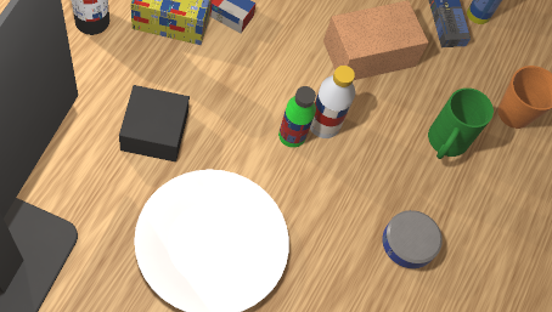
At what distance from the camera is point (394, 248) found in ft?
3.943

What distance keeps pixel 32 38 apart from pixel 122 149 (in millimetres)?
357

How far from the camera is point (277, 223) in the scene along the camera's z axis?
1211 millimetres

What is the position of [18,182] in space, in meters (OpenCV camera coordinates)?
(-0.353, 0.037, 1.066)

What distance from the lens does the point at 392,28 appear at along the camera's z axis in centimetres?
132.5

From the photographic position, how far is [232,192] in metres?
1.230

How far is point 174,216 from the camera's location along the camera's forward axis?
1206mm

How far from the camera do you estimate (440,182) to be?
129.9cm

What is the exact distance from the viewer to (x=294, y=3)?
4.649ft

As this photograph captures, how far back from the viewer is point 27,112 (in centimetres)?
99.2

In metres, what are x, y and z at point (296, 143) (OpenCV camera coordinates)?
(0.032, -0.020, 1.279)

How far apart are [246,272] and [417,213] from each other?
27.9cm

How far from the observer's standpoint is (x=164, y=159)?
1249mm

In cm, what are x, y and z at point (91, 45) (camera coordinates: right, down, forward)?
(-31.3, -18.8, 132.4)
